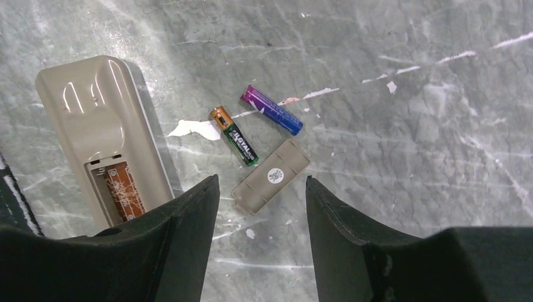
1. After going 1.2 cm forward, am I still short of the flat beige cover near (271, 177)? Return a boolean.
true
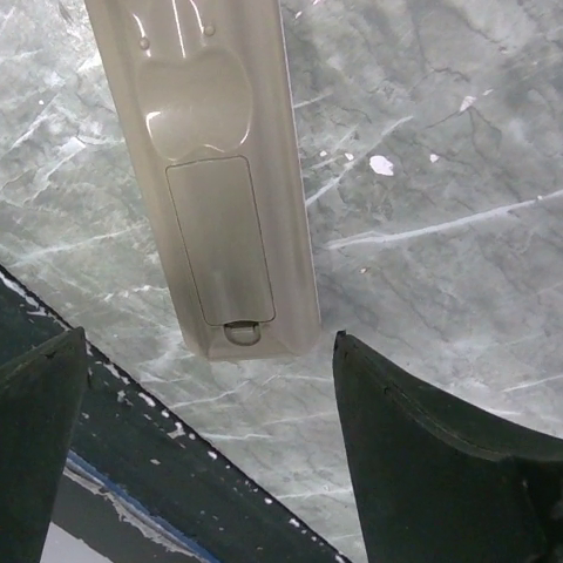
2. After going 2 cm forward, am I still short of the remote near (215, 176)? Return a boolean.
true
